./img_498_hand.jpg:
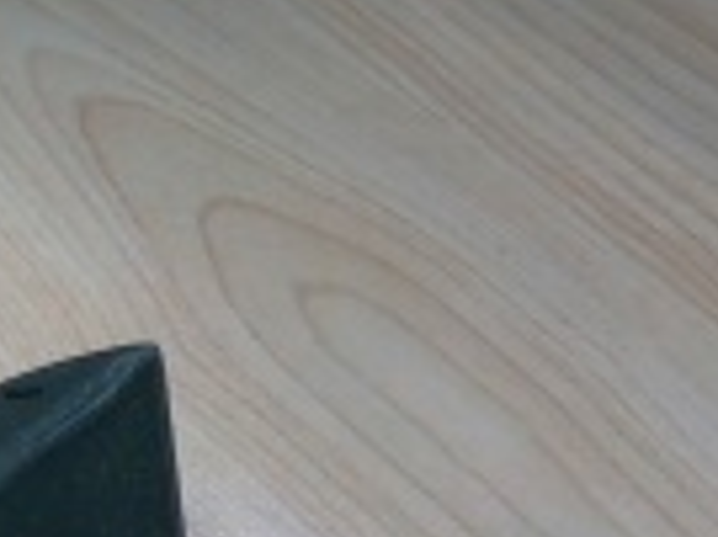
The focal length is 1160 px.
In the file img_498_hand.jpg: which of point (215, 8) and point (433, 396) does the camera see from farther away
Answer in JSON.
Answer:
{"value": "point (215, 8)"}
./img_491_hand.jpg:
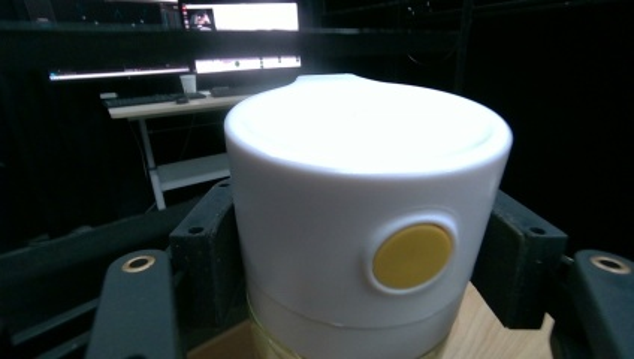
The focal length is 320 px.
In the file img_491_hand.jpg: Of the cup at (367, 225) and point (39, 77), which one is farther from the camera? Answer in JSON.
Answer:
{"value": "point (39, 77)"}
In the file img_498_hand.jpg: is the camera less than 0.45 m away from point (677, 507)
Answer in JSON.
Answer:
{"value": true}
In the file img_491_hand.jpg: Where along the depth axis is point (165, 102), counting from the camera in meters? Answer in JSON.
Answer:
{"value_m": 1.509}
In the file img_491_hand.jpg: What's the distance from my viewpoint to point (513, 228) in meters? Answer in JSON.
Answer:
{"value_m": 0.071}
